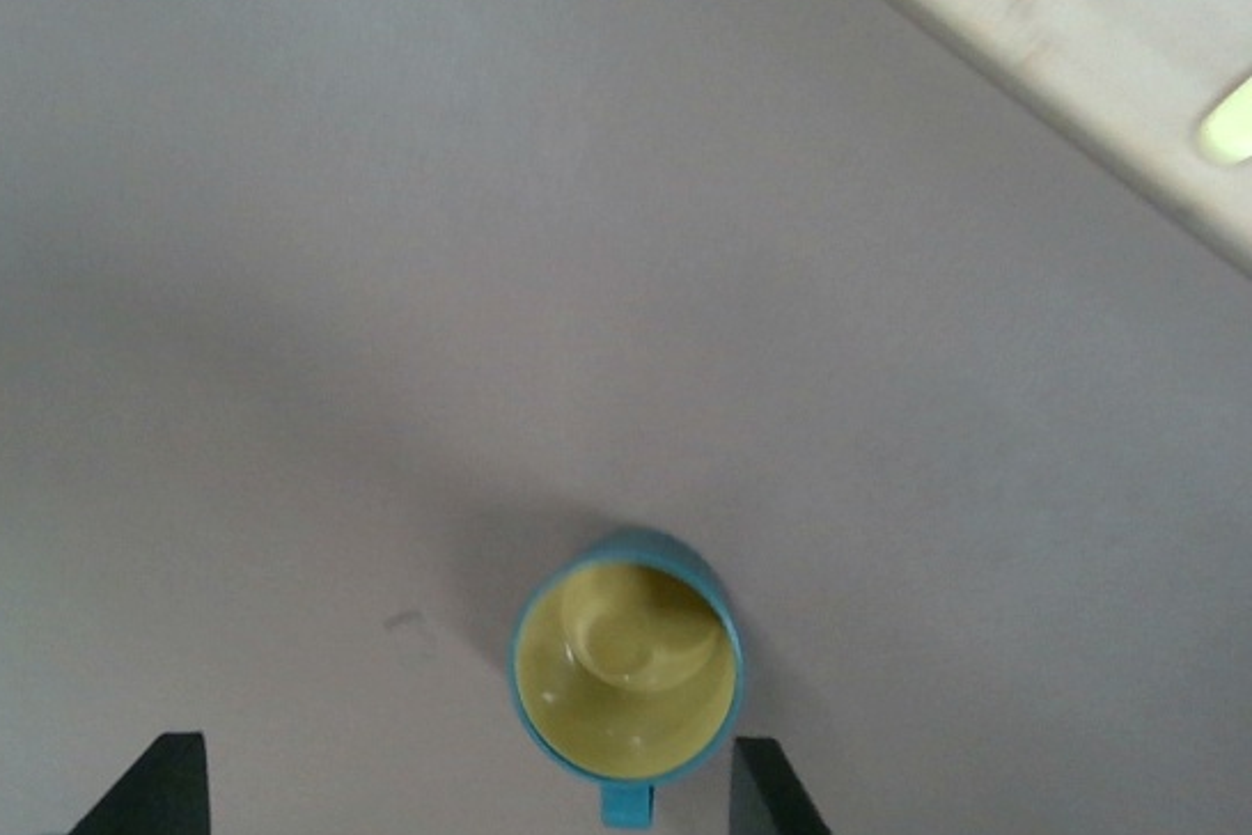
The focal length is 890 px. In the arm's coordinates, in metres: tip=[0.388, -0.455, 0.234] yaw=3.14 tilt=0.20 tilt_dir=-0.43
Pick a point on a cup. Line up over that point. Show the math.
Cup: at (627, 648)
Where the gripper would land: (601, 587)
Gap right in the image ≈ 0.011 m
Gap up in the image ≈ -0.027 m
Image right, in the arm's axes = (cos(yaw), sin(yaw)) = (cos(3.14), sin(3.14)) = (-1.000, 0.002)
Image up, in the arm's axes = (-sin(yaw), cos(yaw)) = (-0.002, -1.000)
Move = gap right · image right + gap up · image up = 0.011 · (-1.000, 0.002) + (-0.027) · (-0.002, -1.000) = (-0.011, 0.027) m
New position = tip + move = (0.388, -0.455) + (-0.011, 0.027) = (0.377, -0.428) m
Distance to move = √((-0.011)² + 0.027²) = 0.029 m
Lined up already (within 0.02 m)? 0.029 ≥ 0.02, so no
